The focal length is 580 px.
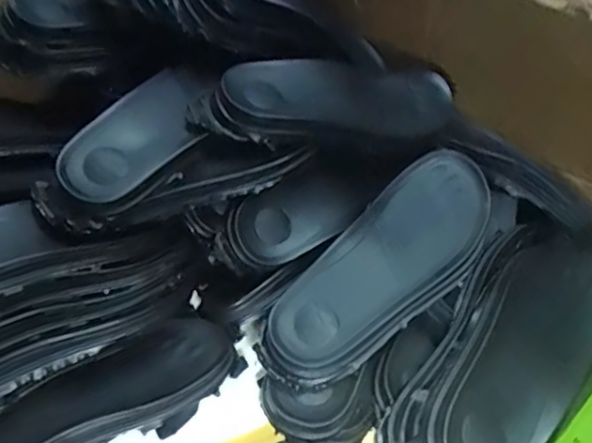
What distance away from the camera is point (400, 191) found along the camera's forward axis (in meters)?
0.50

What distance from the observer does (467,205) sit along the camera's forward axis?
492mm

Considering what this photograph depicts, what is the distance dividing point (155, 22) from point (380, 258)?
304mm

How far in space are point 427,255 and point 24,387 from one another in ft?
1.04

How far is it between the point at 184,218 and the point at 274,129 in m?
0.10

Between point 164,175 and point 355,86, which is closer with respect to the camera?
point 164,175

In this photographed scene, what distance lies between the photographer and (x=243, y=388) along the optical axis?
0.47 m

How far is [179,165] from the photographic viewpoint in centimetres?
46.3

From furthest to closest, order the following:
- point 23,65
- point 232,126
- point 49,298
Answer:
point 23,65
point 232,126
point 49,298

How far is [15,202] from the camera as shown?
18.24 inches

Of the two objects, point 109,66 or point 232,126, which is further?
point 109,66

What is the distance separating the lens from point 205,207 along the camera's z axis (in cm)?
51.3

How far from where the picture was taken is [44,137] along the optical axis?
518mm

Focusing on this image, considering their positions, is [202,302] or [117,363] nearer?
[117,363]

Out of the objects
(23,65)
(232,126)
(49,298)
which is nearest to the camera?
(49,298)

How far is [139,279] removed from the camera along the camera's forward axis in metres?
0.46

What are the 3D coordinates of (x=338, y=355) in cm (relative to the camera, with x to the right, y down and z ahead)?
(3.2, 10.0, 43.1)

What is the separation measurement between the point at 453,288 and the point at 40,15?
1.420ft

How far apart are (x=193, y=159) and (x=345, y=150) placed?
0.13 m

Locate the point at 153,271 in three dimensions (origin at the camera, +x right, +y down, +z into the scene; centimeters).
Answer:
(-11.5, 4.1, 46.9)

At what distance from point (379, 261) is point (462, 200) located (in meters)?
0.10

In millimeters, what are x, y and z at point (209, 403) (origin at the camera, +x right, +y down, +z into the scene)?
(-68, 143, 456)

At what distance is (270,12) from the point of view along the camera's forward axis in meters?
0.50
